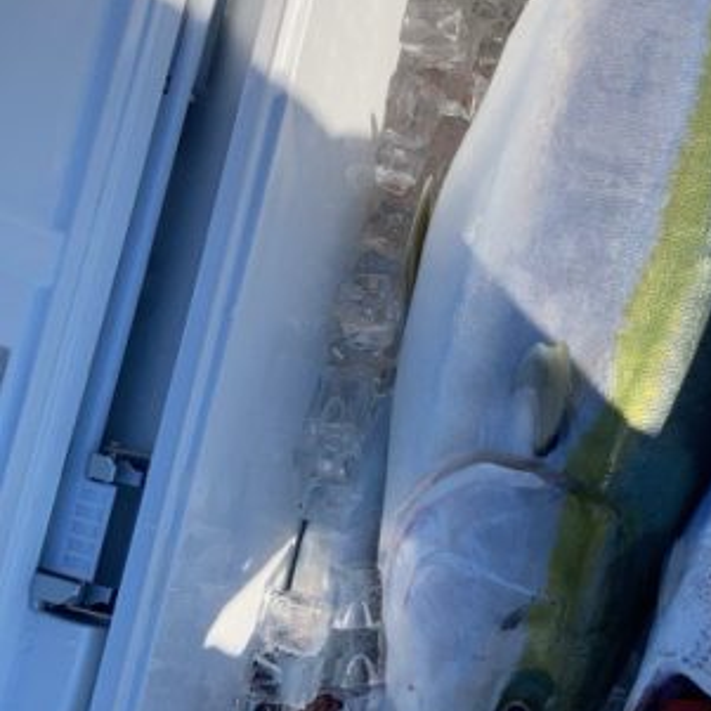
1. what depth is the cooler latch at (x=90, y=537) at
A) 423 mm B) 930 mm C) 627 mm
B
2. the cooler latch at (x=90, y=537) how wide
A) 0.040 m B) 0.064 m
A
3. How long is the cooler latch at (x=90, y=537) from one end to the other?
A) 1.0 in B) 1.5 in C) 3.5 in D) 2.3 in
C
